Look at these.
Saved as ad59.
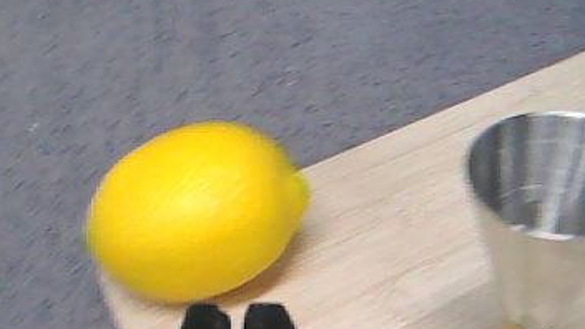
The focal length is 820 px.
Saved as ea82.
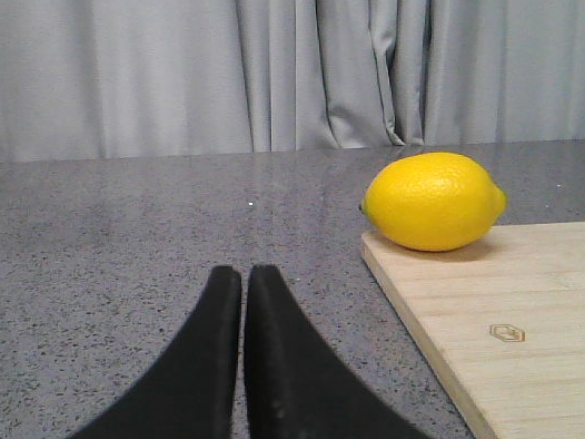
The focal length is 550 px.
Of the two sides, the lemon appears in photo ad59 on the left.
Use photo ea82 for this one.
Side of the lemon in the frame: right.
